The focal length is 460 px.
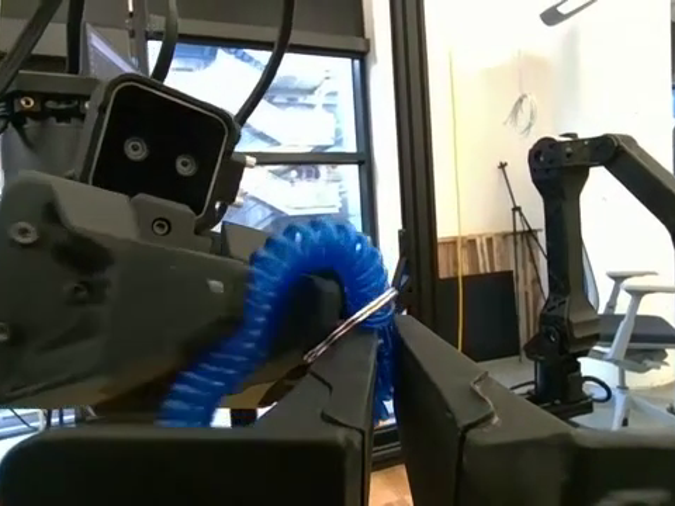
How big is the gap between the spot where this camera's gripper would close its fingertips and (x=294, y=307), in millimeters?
24

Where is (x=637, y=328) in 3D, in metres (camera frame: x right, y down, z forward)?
(1.421, 0.356, 2.134)

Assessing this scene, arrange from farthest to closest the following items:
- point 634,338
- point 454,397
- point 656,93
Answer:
point 656,93 → point 634,338 → point 454,397

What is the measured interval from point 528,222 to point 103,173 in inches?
140.00

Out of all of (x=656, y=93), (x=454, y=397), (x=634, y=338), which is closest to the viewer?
(x=454, y=397)

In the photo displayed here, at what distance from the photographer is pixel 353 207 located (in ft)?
11.395

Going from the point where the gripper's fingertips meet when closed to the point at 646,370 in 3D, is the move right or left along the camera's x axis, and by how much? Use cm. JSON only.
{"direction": "right", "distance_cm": 139.0}

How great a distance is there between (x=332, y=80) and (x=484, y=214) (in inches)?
58.95

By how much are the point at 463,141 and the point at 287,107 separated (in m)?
1.299

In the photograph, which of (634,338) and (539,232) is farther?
(539,232)

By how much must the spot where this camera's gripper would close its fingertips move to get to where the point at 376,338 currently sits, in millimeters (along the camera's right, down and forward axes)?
(-2, -3, -17)

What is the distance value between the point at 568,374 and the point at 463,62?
119.39 inches

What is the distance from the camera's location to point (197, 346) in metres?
0.096

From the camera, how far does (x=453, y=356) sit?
8.2 cm

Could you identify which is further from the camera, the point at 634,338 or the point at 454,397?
the point at 634,338

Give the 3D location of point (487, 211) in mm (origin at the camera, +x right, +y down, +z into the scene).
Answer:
(1101, -305, 3349)

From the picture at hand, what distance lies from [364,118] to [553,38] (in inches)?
57.36

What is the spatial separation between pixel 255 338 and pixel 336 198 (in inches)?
133.27

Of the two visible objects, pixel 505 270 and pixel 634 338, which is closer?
pixel 634 338

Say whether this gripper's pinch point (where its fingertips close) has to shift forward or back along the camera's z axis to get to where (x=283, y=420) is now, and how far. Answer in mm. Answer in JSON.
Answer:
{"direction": "back", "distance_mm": 51}

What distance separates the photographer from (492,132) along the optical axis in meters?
3.310

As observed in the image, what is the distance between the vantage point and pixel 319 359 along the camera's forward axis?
3.10 inches

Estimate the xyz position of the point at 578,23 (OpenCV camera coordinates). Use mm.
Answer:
(1713, -1633, 3219)

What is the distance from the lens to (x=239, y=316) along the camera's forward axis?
0.317 ft

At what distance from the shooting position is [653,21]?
315.8cm

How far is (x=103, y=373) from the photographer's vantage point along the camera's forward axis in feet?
0.317

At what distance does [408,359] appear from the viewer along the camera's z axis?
84 millimetres
